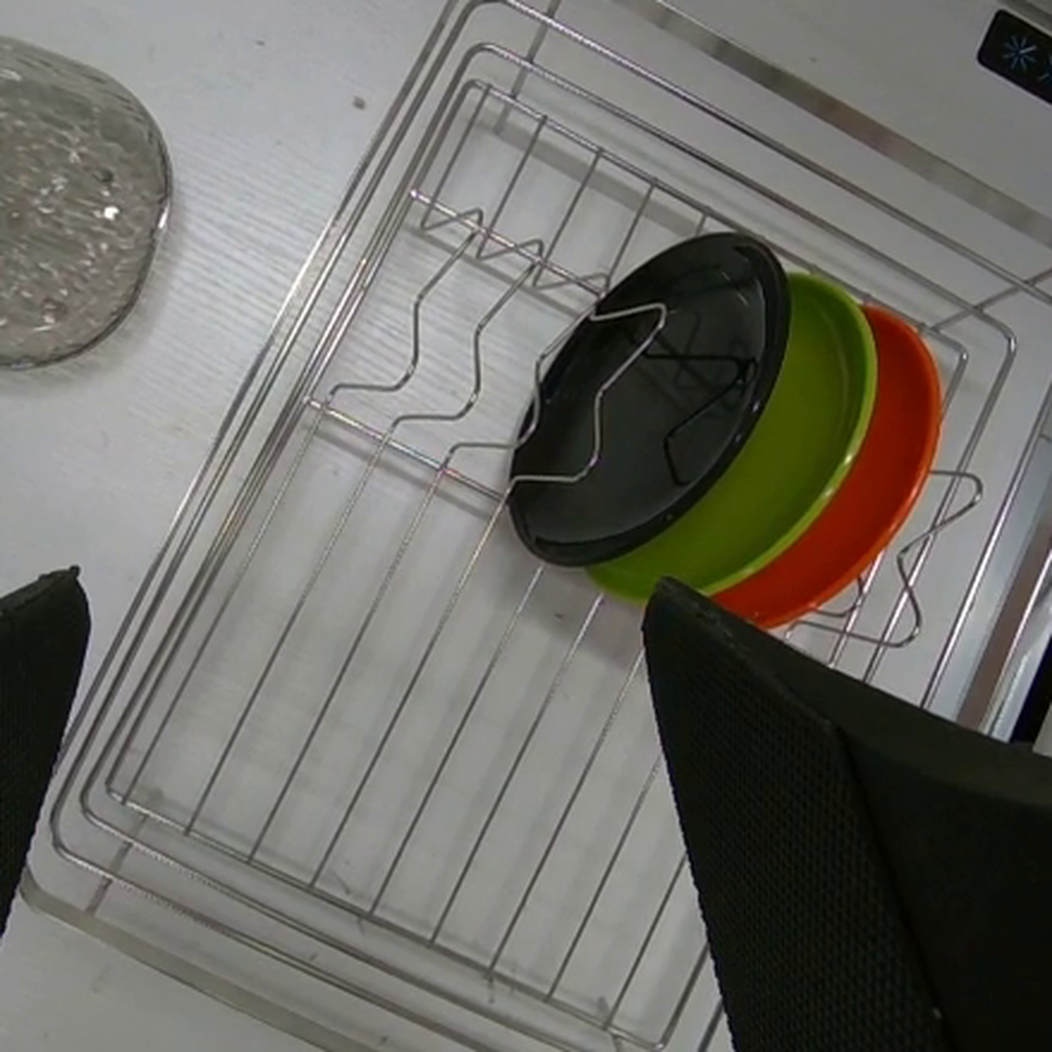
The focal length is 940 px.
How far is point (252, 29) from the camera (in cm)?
45.0
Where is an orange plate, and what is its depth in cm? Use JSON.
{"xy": [857, 527], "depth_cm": 32.4}
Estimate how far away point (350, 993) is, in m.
0.43
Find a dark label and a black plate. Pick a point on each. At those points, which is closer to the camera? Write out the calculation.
Dark label: pixel (1019, 53), depth ≈ 48.8 cm
Black plate: pixel (684, 405), depth ≈ 35.6 cm
Compare the depths: 35.6 < 48.8
Closer: black plate
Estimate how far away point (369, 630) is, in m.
0.44
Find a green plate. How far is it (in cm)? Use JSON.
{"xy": [797, 455], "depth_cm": 33.6}
